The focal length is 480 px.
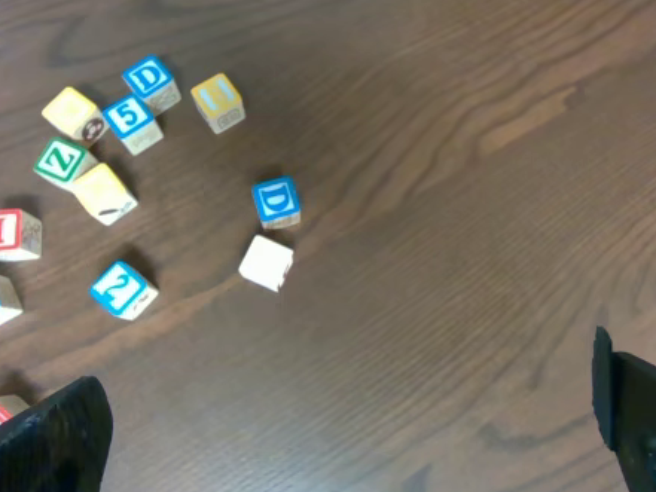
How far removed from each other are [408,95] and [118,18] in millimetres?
276

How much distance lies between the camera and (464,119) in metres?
0.431

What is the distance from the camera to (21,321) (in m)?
0.373

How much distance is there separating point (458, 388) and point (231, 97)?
0.294 m

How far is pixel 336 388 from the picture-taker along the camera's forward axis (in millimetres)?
370

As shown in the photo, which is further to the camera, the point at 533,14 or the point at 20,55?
the point at 533,14

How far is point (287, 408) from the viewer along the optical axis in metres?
0.365

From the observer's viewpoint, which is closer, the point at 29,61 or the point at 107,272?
the point at 107,272

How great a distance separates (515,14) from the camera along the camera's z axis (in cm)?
46.3

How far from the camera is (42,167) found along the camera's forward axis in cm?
37.0

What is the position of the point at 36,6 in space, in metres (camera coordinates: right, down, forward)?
(-0.268, -0.220, 0.443)

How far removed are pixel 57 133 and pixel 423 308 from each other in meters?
0.341

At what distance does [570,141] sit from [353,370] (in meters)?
0.283

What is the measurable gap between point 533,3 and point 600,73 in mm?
96

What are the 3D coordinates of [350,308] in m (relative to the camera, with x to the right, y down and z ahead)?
(0.018, 0.050, 0.385)

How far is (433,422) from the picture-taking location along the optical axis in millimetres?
366

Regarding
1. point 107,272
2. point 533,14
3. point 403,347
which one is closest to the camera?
point 107,272

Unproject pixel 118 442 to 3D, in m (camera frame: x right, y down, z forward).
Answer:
(-0.152, 0.142, 0.355)

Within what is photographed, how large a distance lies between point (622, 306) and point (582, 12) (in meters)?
0.294

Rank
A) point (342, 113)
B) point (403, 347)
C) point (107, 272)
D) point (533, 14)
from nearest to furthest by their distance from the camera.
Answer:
1. point (107, 272)
2. point (403, 347)
3. point (342, 113)
4. point (533, 14)

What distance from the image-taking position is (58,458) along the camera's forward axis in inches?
3.18

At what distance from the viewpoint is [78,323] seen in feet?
1.229

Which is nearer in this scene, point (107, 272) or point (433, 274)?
point (107, 272)
